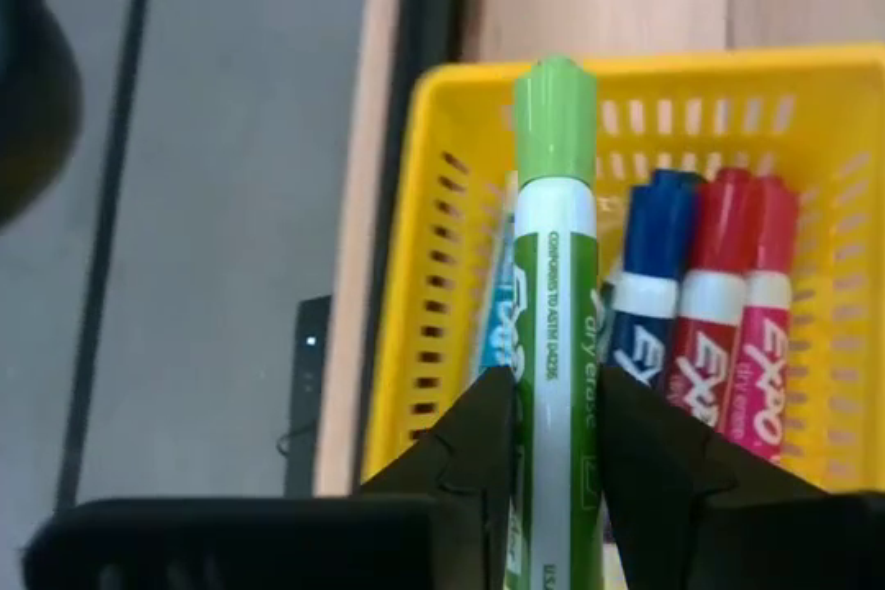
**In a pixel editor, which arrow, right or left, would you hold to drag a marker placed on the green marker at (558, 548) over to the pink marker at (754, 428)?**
Right

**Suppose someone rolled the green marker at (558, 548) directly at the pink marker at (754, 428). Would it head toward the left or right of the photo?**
Right

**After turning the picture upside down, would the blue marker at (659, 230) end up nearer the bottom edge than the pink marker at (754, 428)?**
Yes

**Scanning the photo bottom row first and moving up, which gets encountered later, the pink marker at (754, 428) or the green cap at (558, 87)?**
The green cap

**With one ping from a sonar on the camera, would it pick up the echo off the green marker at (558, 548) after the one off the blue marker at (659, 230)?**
No

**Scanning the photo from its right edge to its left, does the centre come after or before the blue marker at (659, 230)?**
After

